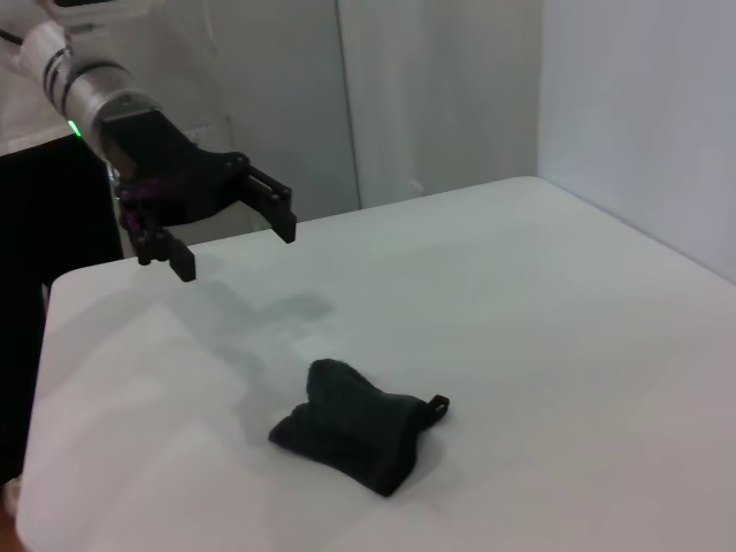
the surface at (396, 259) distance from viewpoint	70.6 centimeters
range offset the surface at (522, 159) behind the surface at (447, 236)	24.2 centimeters
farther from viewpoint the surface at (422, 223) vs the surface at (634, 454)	The surface at (422, 223)
